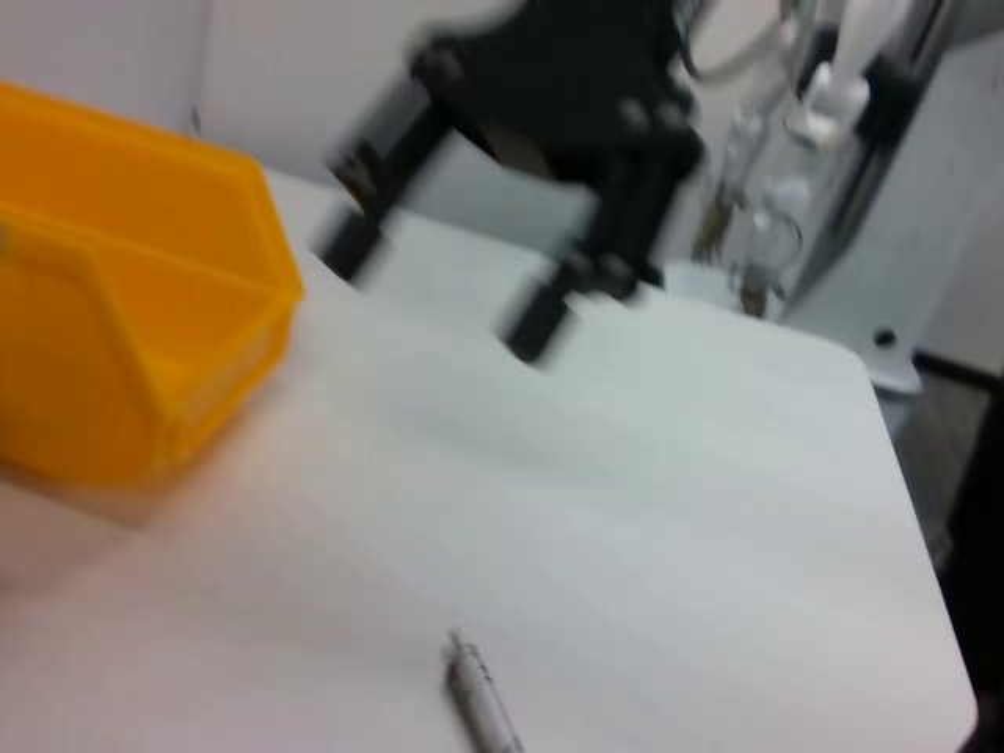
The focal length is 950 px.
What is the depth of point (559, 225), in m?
0.88
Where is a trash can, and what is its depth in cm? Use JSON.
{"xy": [127, 345], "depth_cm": 35.7}
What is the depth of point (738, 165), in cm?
224.1
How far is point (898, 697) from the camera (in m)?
0.42
